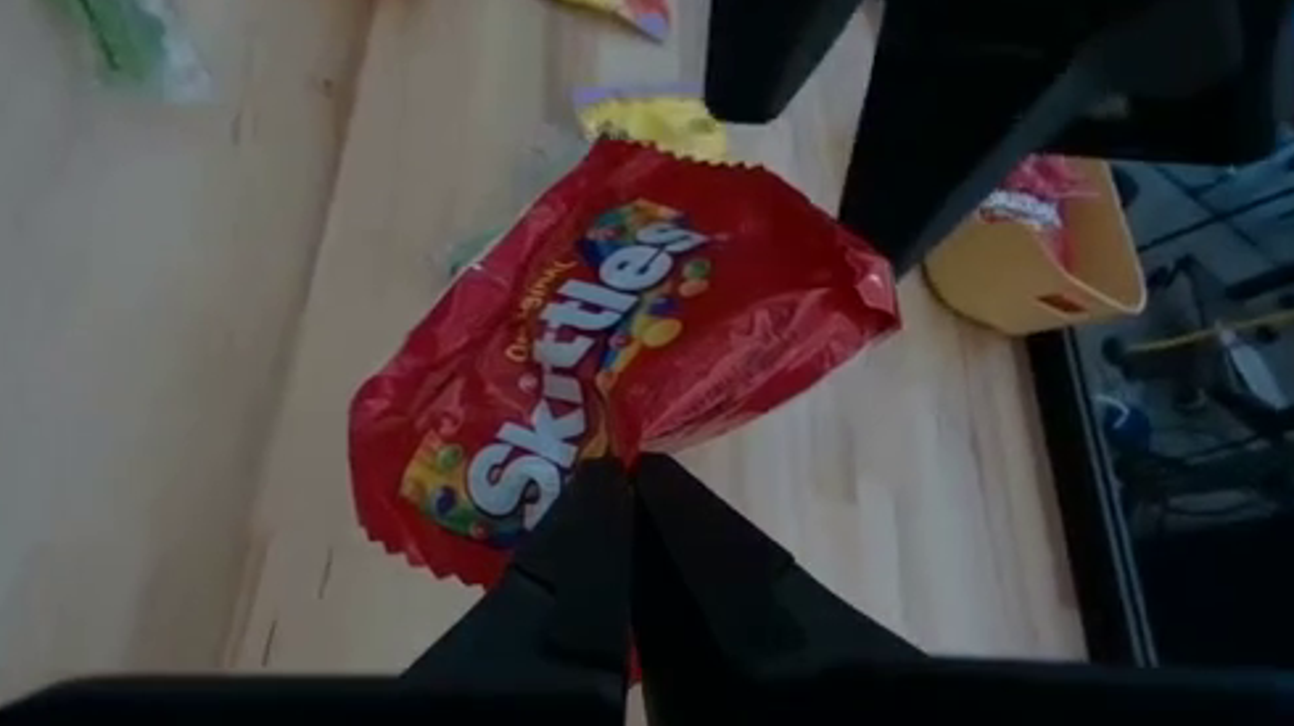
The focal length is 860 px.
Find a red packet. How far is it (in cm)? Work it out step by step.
Location: (600, 352)
Opposite edges: (355, 499), (803, 196)
Size in the image = sqrt((803 - 355)**2 + (499 - 196)**2) = 541 px
Physical size ~ 7.8 cm
Depth = focal length * physical size / size in the image = 860 * 7.8 / 541 = 12.4 cm
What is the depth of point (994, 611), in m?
0.364
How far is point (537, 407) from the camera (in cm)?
12.0
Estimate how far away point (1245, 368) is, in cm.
268.5
